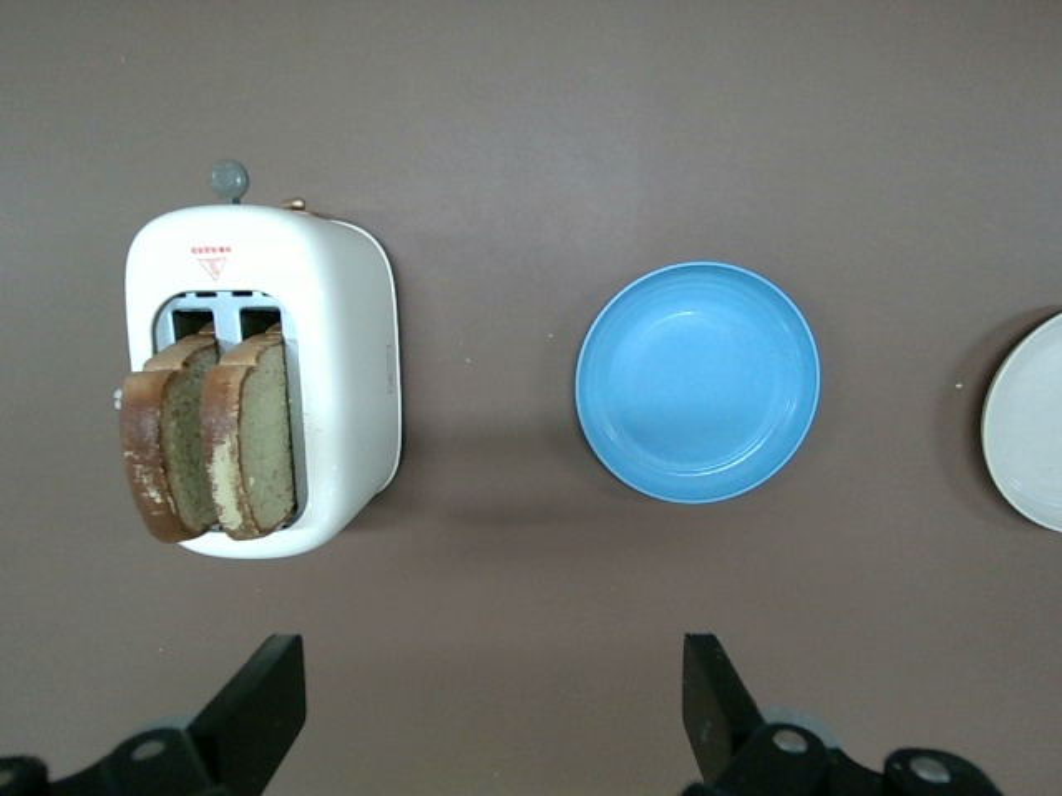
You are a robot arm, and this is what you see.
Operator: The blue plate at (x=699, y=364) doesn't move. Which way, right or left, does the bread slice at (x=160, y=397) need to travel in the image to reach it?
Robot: right
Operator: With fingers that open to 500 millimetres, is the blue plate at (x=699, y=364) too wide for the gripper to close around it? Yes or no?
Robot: no
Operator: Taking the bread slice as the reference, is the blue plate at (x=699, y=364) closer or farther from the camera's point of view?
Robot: farther
